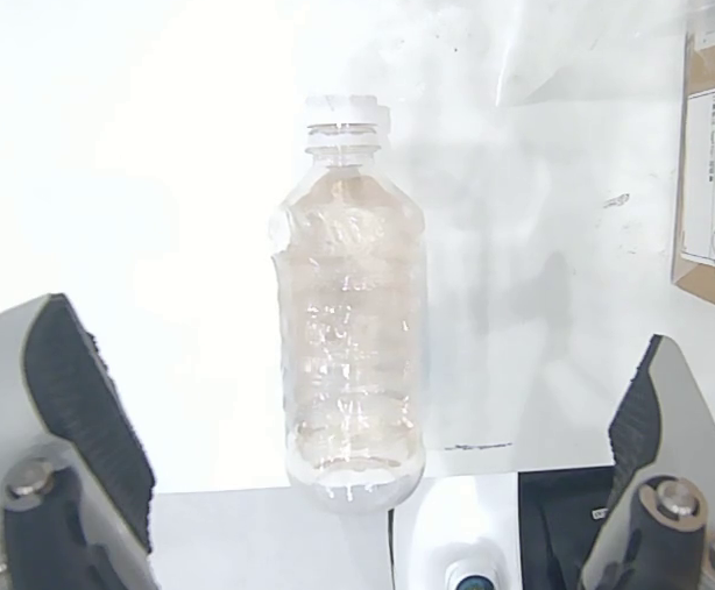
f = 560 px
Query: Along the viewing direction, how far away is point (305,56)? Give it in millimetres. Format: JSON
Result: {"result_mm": 256}
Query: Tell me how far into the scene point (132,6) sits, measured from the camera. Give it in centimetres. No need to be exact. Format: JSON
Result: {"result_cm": 25}
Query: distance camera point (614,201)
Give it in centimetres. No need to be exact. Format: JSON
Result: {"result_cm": 27}
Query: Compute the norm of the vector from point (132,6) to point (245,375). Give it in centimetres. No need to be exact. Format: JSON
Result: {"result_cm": 18}
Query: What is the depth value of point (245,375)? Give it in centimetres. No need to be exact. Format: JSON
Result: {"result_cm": 30}
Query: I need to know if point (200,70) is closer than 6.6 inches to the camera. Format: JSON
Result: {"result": false}
